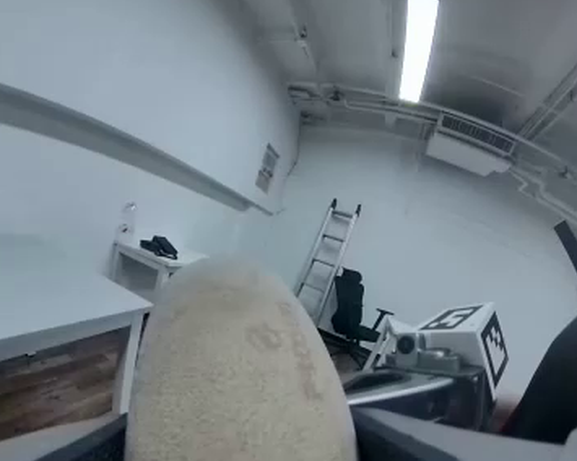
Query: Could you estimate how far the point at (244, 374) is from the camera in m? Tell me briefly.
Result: Maybe 0.06 meters.
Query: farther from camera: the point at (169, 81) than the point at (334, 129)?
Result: no
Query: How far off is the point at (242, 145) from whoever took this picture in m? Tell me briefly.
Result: Somewhere near 2.39 meters.
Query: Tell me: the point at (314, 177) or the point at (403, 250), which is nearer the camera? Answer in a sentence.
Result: The point at (403, 250) is nearer the lens.
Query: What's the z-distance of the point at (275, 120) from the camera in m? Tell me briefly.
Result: 2.86 meters, roughly.
